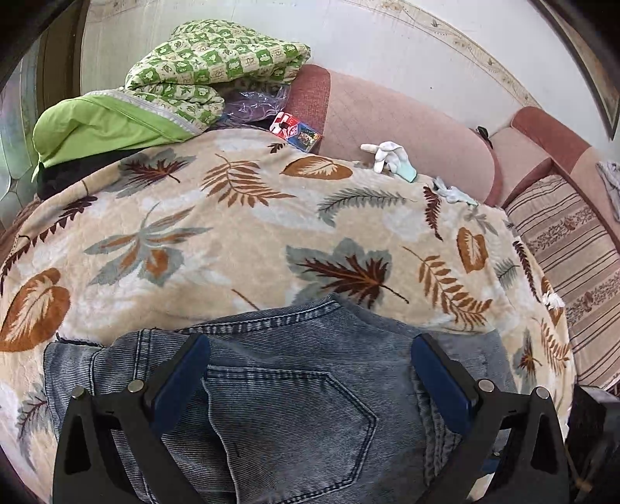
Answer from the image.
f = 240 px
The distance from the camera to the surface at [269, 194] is 35 centimetres.
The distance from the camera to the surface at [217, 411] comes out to 13 centimetres.
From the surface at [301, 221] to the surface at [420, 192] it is 35 centimetres.
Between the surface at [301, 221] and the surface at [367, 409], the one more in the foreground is the surface at [367, 409].
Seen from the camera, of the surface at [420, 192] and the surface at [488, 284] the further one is the surface at [420, 192].
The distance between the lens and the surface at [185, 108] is 34 centimetres.
